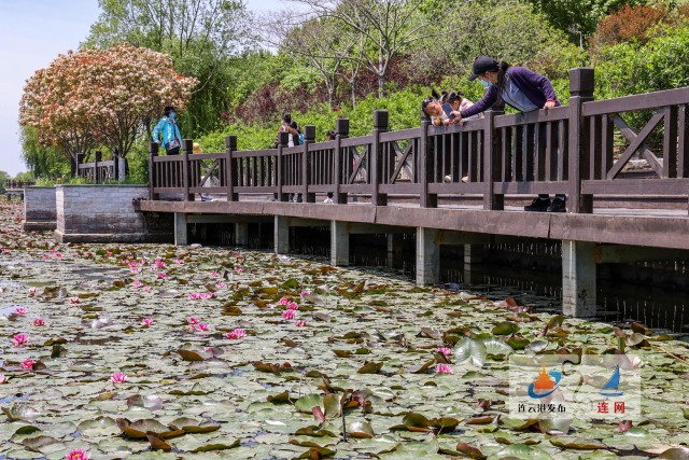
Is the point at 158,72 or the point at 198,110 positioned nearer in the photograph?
the point at 158,72

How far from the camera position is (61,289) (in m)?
8.83

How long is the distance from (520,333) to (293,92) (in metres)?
36.1

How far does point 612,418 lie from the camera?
4.12m

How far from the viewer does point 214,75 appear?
37469 millimetres

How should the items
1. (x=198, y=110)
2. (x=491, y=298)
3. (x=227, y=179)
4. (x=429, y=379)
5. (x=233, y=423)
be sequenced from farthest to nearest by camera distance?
(x=198, y=110) > (x=227, y=179) > (x=491, y=298) > (x=429, y=379) > (x=233, y=423)

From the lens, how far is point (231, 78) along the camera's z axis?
3738cm

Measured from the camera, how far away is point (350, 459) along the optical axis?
3.60 m

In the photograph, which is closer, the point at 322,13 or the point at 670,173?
the point at 670,173

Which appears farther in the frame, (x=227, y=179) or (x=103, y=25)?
(x=103, y=25)

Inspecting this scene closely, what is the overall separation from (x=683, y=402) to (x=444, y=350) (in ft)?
5.32

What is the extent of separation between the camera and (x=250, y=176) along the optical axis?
15.6 m

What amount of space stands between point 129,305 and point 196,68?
2953 cm

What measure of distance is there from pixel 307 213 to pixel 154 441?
9.19m

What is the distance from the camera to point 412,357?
559cm

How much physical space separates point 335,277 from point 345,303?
2.37 m

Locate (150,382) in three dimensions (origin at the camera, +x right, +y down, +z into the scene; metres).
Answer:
(-1.06, 0.83, 4.90)

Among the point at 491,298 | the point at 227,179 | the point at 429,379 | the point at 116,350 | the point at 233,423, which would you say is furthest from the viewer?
the point at 227,179

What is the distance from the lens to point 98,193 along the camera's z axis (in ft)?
57.8

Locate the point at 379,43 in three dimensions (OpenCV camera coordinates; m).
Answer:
(1.14, -6.06, 29.19)

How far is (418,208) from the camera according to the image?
986 centimetres

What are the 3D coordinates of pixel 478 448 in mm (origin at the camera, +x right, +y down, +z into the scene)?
(544, 887, 3641)

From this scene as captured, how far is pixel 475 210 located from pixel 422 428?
505 centimetres
